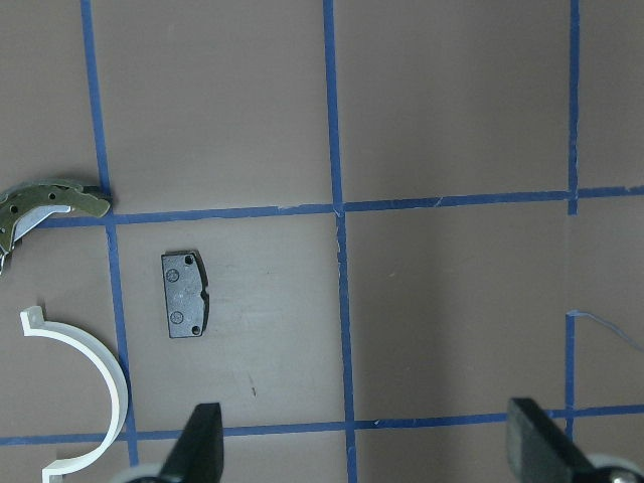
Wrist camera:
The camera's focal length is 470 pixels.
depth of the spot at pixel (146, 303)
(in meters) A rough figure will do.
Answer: 0.50
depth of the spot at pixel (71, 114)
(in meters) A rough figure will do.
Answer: 0.47
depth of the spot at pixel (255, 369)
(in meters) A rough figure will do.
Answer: 0.50
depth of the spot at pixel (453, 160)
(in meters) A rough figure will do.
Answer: 0.48
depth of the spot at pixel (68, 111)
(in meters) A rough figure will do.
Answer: 0.47
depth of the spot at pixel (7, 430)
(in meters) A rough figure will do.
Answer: 0.51
